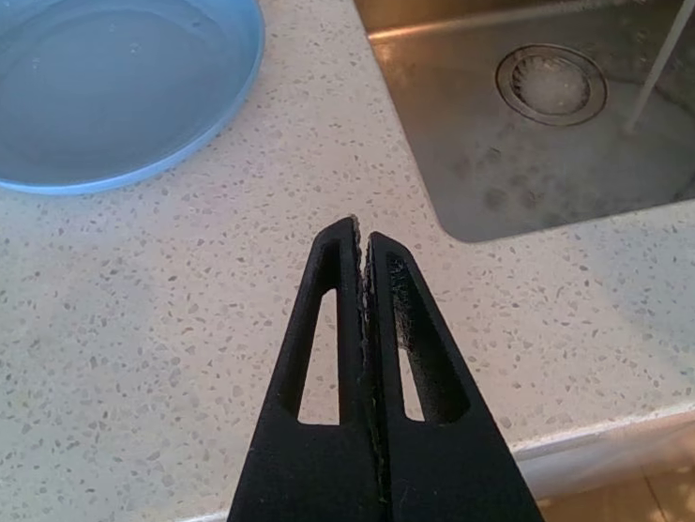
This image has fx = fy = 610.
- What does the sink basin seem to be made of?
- It seems to be made of stainless steel.
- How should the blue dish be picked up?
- Grip the rim and keep it level
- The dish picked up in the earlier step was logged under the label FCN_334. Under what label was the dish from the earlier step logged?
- It was logged under the label FCN_334.
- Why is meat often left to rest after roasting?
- So it keeps more of its juices
- Between the blue plate at column 85, row 58 and point column 499, row 333, what's the distance? Answer in inches. Round it.
- The Euclidean distance from the blue plate at column 85, row 58 to point column 499, row 333 measures 12 inches.
- Using depth, how far is point column 686, row 378 from point column 269, row 233? Answer in inches. Round it.
- The Euclidean distance from point column 686, row 378 to point column 269, row 233 measures 8 inches.
- Could you estimate how far point column 294, row 45 is from the camera? Answer in inches. Round it.
- The camera is separated from point column 294, row 45 by 15 inches.
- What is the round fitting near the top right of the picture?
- A sink drain
- Who is nearer to the camera, point column 499, row 333 or the blue plate at column 85, row 58?
- Looking at point column 499, row 333 and the blue plate at column 85, row 58, the camera sits closer to point column 499, row 333.
